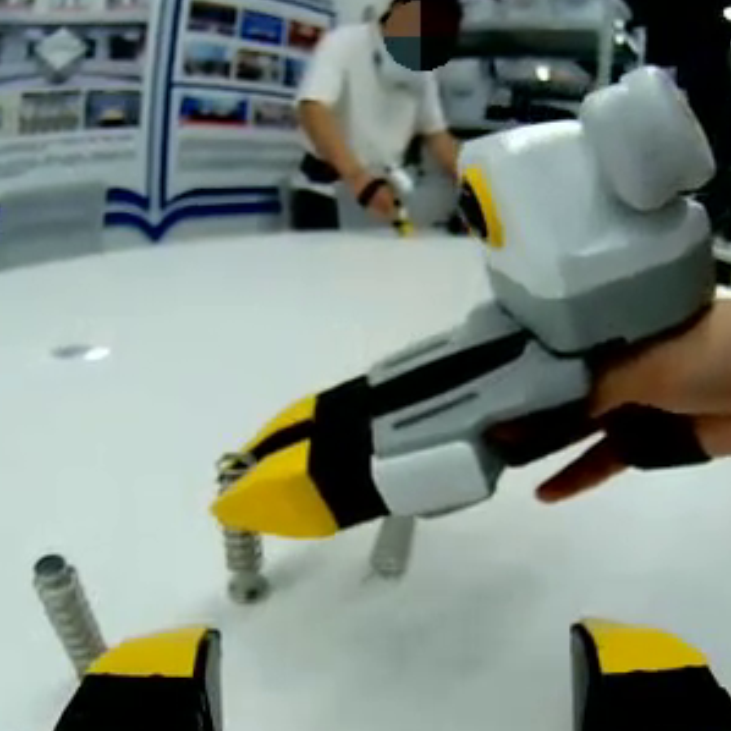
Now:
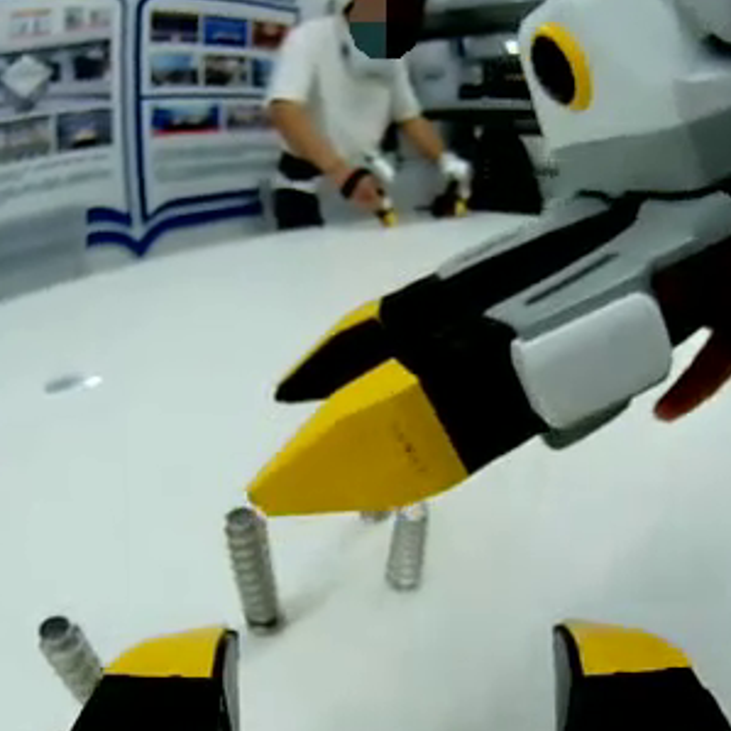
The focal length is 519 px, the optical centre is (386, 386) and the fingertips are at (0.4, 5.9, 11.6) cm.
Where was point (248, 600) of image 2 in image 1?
[235, 572]
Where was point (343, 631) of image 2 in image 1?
[329, 611]
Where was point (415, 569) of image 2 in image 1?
[400, 558]
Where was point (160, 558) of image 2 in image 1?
[153, 523]
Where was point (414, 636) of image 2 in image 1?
[395, 621]
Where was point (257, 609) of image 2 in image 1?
[244, 581]
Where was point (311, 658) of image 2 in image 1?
[297, 634]
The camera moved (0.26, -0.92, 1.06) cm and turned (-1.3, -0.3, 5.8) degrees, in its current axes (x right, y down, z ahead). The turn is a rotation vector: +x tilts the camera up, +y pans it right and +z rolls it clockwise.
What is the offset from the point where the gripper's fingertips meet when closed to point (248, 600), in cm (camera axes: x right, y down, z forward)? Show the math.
Match in image 1: (235, 572)
Lens distortion: too large to triangulate
Depth by eye ≈ 18.9 cm
Right of the camera ≈ -5.5 cm
Down from the camera ≈ 8.5 cm
From the fingertips = (right, down, depth) - fingertips = (-5.5, 8.5, 18.9) - (0.4, 5.9, 11.6) = (-5.9, 2.6, 7.3) cm
Between the fingers? no
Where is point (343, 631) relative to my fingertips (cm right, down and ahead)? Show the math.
Match in image 1: (329, 611)
Lens distortion: too large to triangulate
Depth by eye ≈ 19.4 cm
Right of the camera ≈ -1.8 cm
Down from the camera ≈ 10.0 cm
From the fingertips = (right, down, depth) - fingertips = (-1.8, 10.0, 19.4) - (0.4, 5.9, 11.6) = (-2.2, 4.1, 7.8) cm
Between the fingers? no
